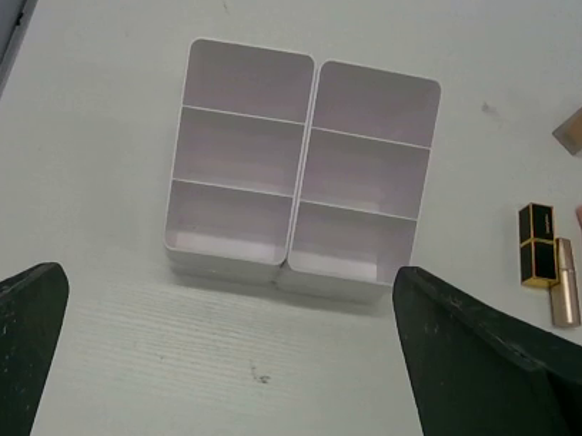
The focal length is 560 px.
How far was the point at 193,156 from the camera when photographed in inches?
18.42

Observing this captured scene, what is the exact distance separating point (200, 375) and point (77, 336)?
106mm

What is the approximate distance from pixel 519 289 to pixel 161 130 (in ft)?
1.181

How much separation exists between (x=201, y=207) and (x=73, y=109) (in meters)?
0.181

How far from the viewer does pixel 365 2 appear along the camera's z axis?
0.608 m

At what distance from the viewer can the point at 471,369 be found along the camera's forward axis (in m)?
0.102

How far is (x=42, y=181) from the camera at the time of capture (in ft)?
1.596

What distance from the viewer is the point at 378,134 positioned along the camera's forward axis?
1.627ft

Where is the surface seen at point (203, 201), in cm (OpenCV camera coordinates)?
(-6.9, -1.3, 43.5)

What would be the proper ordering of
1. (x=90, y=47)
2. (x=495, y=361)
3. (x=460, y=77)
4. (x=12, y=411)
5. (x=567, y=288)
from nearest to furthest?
(x=495, y=361) < (x=12, y=411) < (x=567, y=288) < (x=90, y=47) < (x=460, y=77)

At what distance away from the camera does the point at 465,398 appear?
0.342ft

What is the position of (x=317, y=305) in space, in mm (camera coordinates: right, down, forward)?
(22, 75, 485)

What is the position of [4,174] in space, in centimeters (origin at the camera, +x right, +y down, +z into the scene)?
(-25.8, -3.9, 48.4)

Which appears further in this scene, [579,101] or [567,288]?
[579,101]

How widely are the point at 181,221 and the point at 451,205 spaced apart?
0.253 m

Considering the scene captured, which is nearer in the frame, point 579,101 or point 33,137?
point 33,137

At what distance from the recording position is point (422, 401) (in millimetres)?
129

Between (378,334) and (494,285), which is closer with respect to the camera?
(378,334)

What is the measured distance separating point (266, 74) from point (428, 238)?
0.702 feet

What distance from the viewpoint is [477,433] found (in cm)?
9.9

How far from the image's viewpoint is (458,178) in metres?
0.548

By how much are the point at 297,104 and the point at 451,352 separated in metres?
0.378

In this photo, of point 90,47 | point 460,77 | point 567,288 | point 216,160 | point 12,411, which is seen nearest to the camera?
point 12,411
